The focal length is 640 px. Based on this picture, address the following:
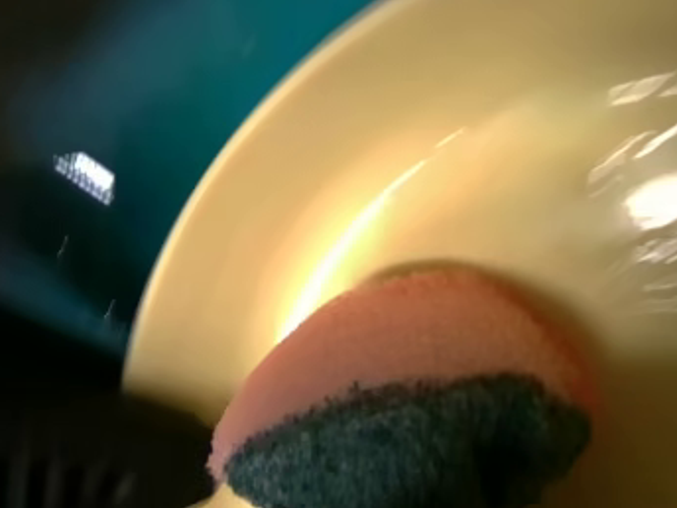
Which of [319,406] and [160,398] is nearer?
[319,406]

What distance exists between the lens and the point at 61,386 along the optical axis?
89 mm

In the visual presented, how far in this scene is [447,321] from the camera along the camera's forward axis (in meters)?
0.079

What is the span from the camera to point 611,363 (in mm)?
80

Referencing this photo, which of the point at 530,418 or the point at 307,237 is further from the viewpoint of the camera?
the point at 307,237

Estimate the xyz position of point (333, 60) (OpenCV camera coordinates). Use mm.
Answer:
(0, -23, 78)

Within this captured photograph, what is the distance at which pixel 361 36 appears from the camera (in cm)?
7.5

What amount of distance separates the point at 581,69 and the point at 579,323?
3.2cm

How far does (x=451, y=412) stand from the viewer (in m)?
0.069

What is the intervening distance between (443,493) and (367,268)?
0.036 m

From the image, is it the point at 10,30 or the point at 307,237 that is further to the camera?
the point at 10,30

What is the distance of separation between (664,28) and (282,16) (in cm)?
5.8

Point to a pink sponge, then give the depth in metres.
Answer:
[408,363], 0.075 metres

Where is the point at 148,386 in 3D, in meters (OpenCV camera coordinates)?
(-0.028, 0.020, 0.100)

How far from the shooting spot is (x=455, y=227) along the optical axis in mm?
85

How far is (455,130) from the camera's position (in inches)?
3.16

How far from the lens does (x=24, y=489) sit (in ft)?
0.306

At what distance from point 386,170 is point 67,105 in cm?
8.0
